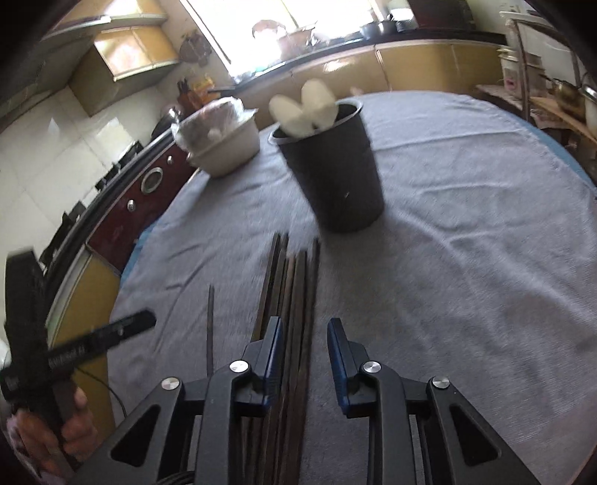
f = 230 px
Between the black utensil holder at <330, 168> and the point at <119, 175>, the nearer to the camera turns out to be the black utensil holder at <330, 168>.
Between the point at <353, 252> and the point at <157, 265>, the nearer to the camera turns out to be the point at <353, 252>.
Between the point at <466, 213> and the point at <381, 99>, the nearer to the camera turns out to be the point at <466, 213>.
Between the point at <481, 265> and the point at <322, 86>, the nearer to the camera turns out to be the point at <481, 265>.
